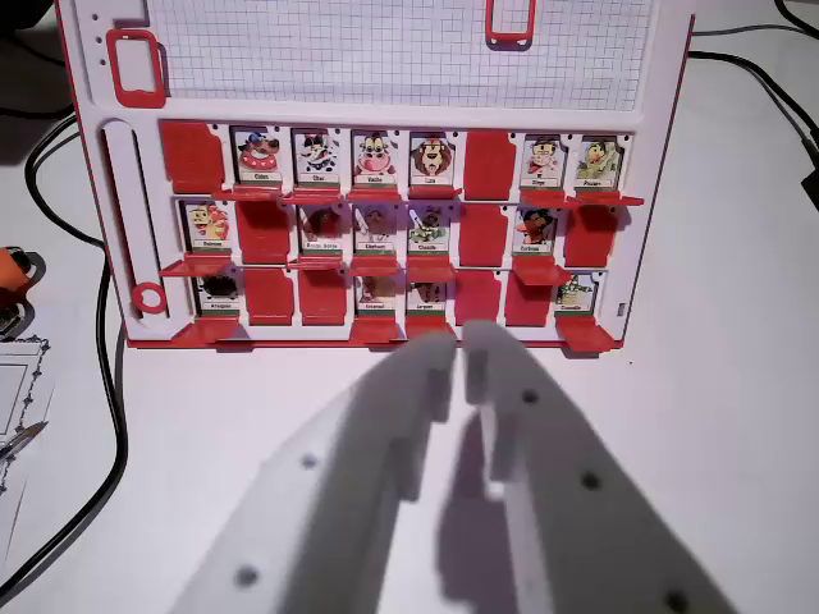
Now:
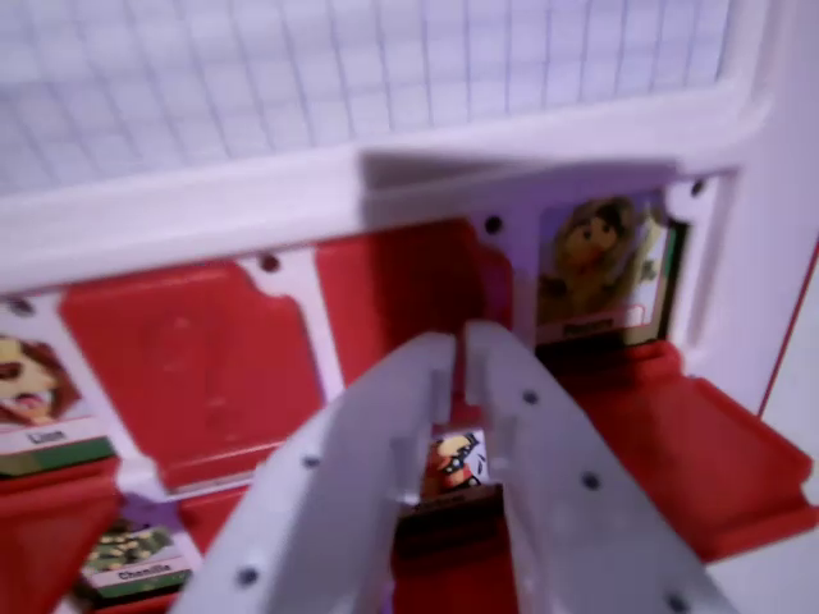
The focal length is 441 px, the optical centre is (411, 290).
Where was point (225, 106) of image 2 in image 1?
[517, 96]
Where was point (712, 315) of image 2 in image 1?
[628, 179]
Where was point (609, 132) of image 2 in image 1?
[602, 117]
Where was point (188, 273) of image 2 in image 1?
[496, 133]
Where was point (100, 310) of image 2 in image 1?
[474, 138]
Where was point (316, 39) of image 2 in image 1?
[541, 85]
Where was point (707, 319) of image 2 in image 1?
[627, 180]
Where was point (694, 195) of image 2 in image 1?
[625, 139]
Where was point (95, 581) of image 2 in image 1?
[409, 247]
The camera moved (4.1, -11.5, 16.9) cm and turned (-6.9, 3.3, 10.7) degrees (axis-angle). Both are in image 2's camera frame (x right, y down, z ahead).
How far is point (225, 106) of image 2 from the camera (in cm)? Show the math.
Same point in image 1: (517, 96)
Lens distortion: small
Corrected for the turn = (517, 96) rotated by (6.9, -3.3, -10.7) degrees = (452, 16)
Shift in x = 452 - 225 = 227 px
Pixels from centre = 452 - 411 = 41 px
Depth = (focal length · move right - pixels from centre · move ahead) / shift = (441 · 4.1 - 41 · 16.9) / 227 = (1808.1 - 692.9) / 227 = 1115.2 / 227 = 4.9 cm
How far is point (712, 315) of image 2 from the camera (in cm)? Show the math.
Same point in image 1: (628, 179)
Lens distortion: small
Corrected for the turn = (628, 179) rotated by (6.9, -3.3, -10.7) degrees = (577, 87)
Shift in y = 87 - 315 = -228 px
Pixels from centre = 87 - 290 = -203 px
Depth = (focal length · move down - pixels from centre · move ahead) / shift = (441 · (-11.5) - (-203) · 16.9) / (-228) = (-5071.5 - (-3430.7)) / (-228) = -1640.8 / (-228) = 7.2 cm
